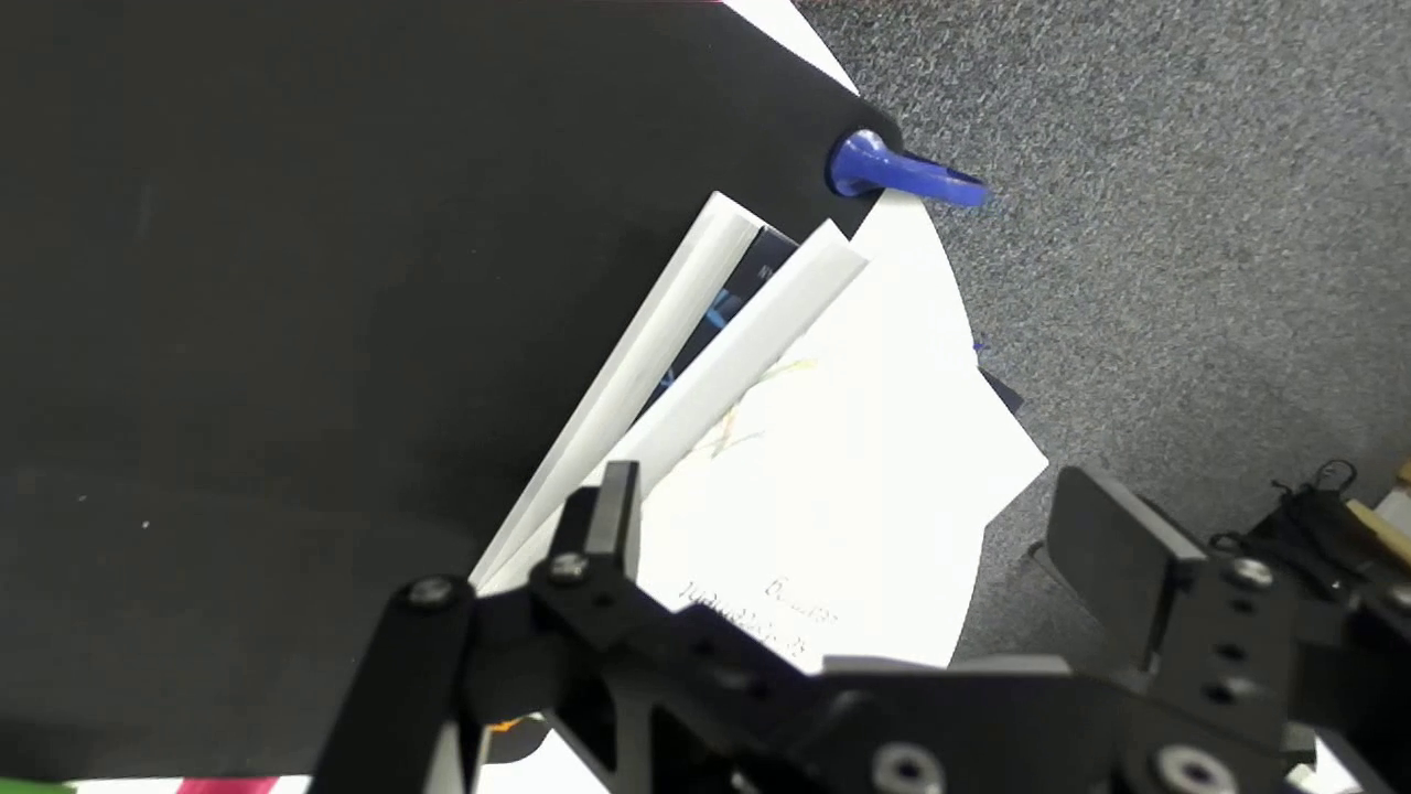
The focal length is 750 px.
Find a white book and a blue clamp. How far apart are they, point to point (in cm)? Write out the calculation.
White book: at (722, 233), depth ≈ 32.4 cm
Blue clamp: at (869, 169), depth ≈ 33.8 cm
Offset across the image ≈ 7.3 cm
Depth offset = 33.8 - 32.4 = 1.4 cm
Straight-line distance = sqrt(offset across the image^2 + depth offset^2) = sqrt(7.3^2 + 1.4^2) = 7.4 cm
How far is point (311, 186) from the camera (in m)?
0.27
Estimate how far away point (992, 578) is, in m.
2.06
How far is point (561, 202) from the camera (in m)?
0.30
